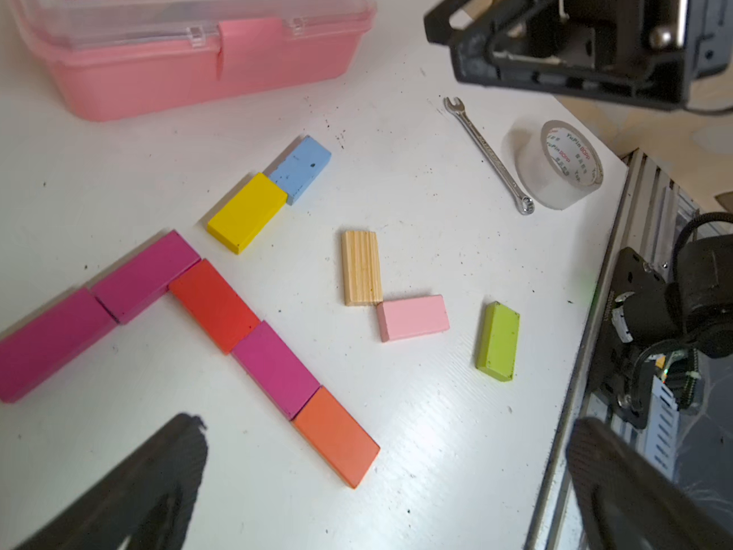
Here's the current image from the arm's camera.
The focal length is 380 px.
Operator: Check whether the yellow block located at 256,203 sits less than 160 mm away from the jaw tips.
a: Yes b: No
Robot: b
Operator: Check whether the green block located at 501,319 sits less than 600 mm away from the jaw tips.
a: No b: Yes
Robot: b
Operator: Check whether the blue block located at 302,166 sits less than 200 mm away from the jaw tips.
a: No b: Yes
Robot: a
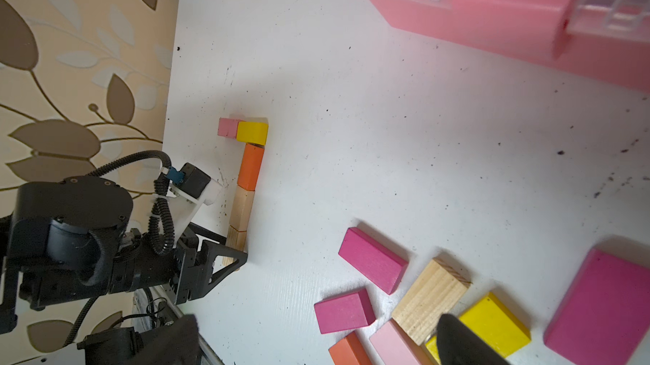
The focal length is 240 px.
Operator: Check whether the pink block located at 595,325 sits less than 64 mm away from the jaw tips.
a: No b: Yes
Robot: a
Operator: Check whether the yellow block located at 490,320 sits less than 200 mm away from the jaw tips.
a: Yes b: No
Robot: a
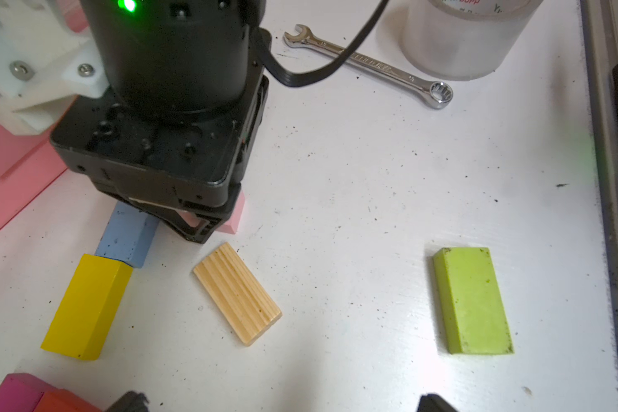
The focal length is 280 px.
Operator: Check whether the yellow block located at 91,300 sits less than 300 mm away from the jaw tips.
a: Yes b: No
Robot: a
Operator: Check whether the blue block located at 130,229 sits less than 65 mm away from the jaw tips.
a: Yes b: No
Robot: b
